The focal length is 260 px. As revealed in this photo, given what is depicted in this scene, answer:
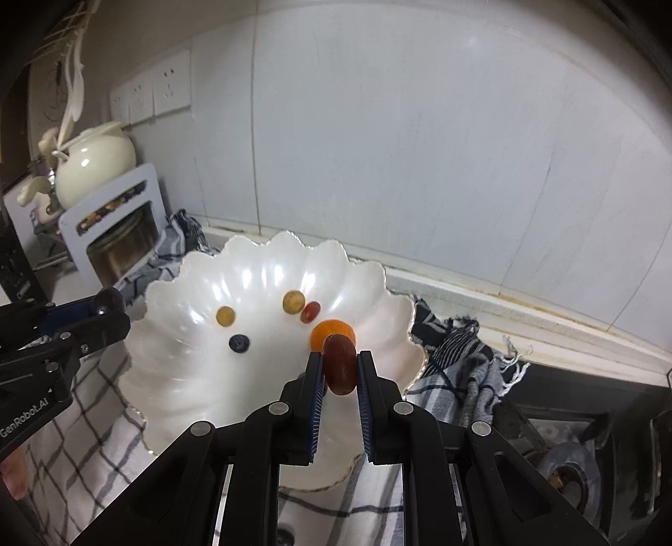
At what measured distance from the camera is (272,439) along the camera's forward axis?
6.4cm

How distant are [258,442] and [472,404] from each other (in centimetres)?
21.2

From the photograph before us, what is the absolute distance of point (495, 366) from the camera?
0.788 feet

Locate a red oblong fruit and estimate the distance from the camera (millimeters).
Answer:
[341, 363], 118 millimeters

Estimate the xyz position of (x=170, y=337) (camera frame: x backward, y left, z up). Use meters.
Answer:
(-0.236, 0.184, -0.053)

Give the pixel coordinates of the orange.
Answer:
[332, 329]

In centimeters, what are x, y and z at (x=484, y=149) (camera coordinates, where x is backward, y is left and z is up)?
(-20.3, -14.5, 14.0)

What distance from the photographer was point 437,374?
24.8 cm

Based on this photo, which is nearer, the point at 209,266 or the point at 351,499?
the point at 351,499

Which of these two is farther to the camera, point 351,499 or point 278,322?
point 278,322

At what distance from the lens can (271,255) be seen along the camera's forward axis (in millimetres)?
318

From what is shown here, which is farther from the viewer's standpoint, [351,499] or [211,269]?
[211,269]

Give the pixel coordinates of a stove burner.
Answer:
(566, 465)

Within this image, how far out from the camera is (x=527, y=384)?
24.1cm

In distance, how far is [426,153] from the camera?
0.23 metres

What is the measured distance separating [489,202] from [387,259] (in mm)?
148

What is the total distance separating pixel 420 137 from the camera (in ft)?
0.72

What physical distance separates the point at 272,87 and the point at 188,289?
0.25 metres

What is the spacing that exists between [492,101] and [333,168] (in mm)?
190

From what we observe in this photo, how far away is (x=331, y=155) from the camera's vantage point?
0.857 feet
